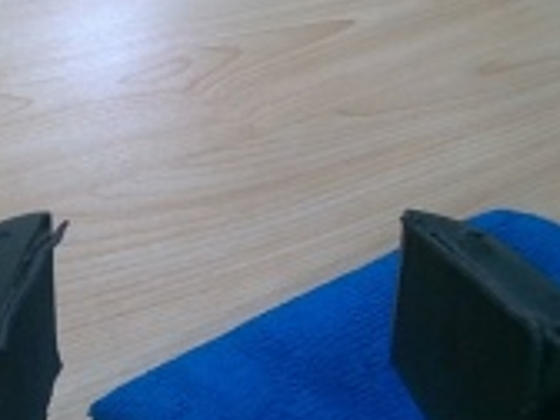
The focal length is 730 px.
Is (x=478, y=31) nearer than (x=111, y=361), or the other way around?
(x=111, y=361)

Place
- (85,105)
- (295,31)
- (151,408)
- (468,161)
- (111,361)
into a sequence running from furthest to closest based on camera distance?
(295,31)
(468,161)
(85,105)
(111,361)
(151,408)

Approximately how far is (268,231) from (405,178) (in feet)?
0.23

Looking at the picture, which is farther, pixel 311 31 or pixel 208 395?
pixel 311 31

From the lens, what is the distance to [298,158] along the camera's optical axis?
0.921 feet

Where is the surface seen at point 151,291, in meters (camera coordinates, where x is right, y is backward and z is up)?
(-0.039, -0.217, -0.025)

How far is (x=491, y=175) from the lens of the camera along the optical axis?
0.31 meters

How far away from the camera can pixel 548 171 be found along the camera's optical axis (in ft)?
1.06

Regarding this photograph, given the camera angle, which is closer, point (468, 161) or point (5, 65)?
point (5, 65)

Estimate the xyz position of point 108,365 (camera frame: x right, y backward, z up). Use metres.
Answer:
(-0.048, -0.196, -0.043)

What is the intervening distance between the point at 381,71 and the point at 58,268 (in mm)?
186

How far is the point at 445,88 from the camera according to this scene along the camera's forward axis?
34.4cm

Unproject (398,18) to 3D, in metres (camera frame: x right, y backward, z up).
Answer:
(0.056, -0.376, 0.095)

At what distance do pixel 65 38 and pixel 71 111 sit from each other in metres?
0.05

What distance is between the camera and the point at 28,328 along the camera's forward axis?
8.4cm

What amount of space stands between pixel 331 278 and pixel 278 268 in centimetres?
1.8

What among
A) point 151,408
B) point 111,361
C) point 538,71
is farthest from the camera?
point 538,71

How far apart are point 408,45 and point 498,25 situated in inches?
2.70

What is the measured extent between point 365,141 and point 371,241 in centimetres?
5.4

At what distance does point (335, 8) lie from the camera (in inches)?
14.41

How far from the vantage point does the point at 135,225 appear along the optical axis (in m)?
0.23

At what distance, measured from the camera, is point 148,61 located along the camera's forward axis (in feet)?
0.96

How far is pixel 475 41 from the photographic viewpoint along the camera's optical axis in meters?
0.38
